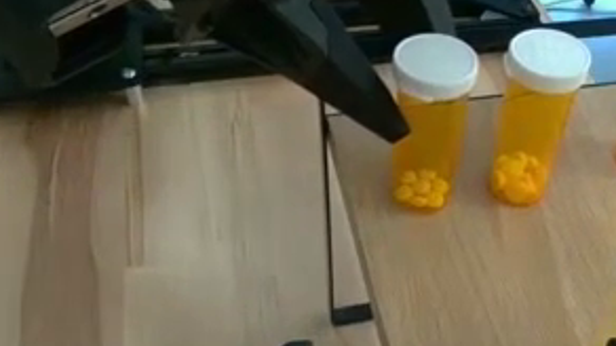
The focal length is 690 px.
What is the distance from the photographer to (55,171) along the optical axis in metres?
0.486

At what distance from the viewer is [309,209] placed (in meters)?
0.453

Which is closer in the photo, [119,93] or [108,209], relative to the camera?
[108,209]

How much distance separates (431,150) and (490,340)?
67 mm

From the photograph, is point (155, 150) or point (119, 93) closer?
point (155, 150)

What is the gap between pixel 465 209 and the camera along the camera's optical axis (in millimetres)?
252

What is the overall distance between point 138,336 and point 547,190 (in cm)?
24.4

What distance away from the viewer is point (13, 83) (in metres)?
0.524

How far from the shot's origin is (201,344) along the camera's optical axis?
0.384m

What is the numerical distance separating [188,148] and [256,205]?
0.242 feet

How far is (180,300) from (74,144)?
0.160m

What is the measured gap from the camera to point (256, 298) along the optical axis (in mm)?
405

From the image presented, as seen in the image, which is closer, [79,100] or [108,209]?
[108,209]

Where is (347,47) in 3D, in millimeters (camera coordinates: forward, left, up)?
(225, -13, 40)

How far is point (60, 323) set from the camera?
39.8 cm

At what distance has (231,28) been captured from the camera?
235 millimetres

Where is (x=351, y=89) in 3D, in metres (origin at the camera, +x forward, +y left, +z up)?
(0.227, -0.015, 0.027)

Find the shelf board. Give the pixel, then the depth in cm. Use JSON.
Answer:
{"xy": [446, 302], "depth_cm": 22.2}
